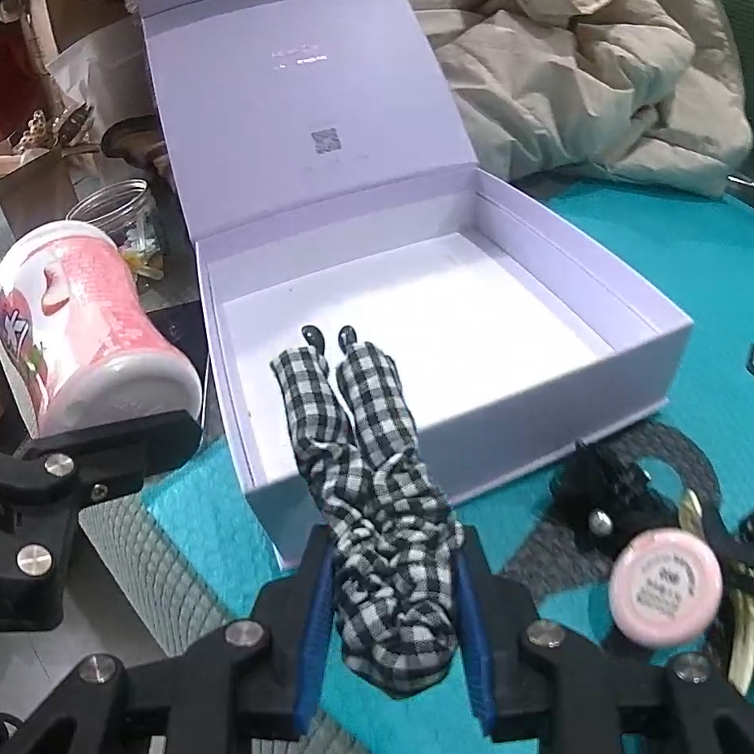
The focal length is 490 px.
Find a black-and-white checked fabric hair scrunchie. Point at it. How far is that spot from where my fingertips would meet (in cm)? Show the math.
Where the fingertips would meet: at (395, 547), depth ≈ 12.9 cm
Black-and-white checked fabric hair scrunchie: at (397, 534), depth ≈ 10.8 cm
Forward = object depth − fingertip depth = 10.8 − 12.9 = -2.1 cm
Right of the fingertips ≈ 0.0 cm
Down from the fingertips ≈ -0.9 cm
Straight-line distance = √(forward² + right² + down²) = √((-2.1)² + 0.0² + (-0.9)²) = 2.3 cm
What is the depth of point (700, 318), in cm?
31.2
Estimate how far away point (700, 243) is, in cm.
38.1
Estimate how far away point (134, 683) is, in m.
0.066
